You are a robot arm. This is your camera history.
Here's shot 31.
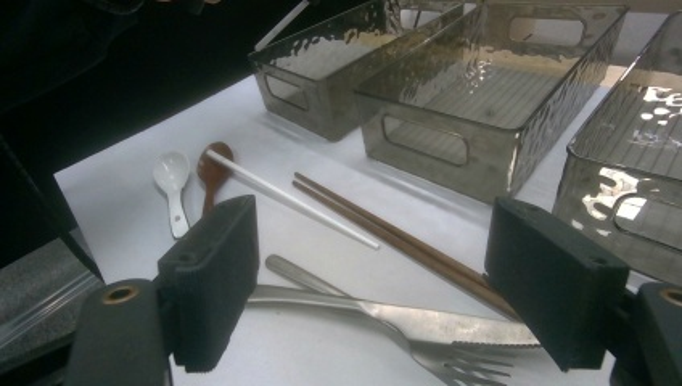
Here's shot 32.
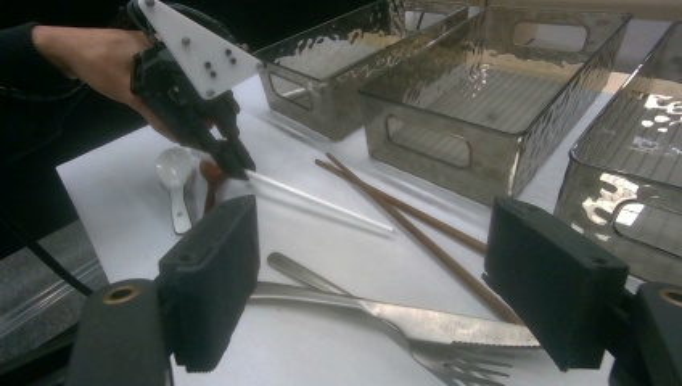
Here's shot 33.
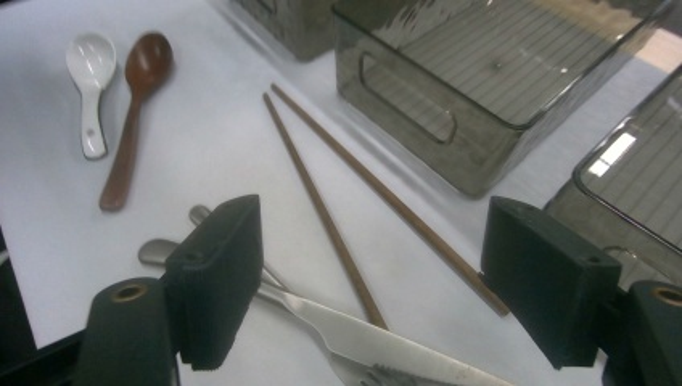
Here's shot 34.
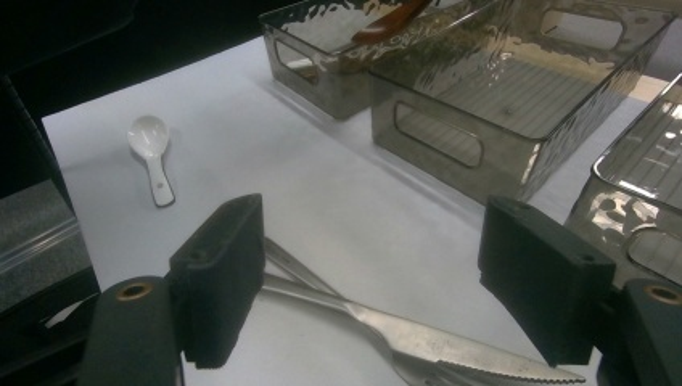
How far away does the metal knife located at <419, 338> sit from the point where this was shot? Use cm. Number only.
19.8
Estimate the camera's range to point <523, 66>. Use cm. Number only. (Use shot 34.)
41.9
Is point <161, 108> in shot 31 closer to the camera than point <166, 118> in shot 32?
No
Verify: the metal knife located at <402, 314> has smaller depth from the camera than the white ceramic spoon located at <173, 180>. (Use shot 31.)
Yes
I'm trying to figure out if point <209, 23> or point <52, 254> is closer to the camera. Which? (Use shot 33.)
point <52, 254>
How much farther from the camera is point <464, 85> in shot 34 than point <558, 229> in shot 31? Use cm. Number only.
32.0
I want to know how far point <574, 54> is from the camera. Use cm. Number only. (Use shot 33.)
31.7
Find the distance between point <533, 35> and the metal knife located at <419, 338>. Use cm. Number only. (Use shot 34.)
39.4
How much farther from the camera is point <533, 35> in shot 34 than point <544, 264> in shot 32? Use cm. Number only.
33.3
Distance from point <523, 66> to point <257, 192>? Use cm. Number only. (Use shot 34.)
34.8
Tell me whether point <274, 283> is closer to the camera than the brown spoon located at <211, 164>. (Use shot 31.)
Yes
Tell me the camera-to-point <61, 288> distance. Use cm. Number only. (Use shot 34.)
39.8
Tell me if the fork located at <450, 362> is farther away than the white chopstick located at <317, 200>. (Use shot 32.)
No
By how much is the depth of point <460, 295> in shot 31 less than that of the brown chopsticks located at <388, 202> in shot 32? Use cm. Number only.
8.0
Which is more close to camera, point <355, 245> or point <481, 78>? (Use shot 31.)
point <355, 245>
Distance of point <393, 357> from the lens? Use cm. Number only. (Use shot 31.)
21.5
